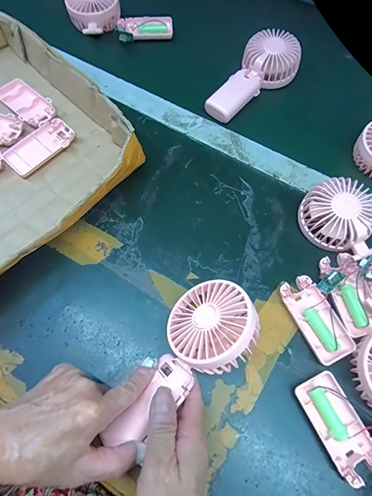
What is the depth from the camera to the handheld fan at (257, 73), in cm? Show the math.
Edges: (289, 32), (224, 124)
Physical size across the view ≈ 16.8 cm
Size in the image = √((289 − 224)² + (124 − 32)²) = 113 px
Focal length ≈ 320 px
Distance = focal length × physical size / size in the image = 320 × 16.8 / 113 = 47.6 cm
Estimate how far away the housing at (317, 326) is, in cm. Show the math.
Edges: (285, 282), (335, 362)
Physical size across the view ≈ 10.6 cm
Size in the image = √((335 − 285)² + (362 − 282)²) = 94 px
Distance = focal length × physical size / size in the image = 320 × 10.6 / 94 = 36.1 cm
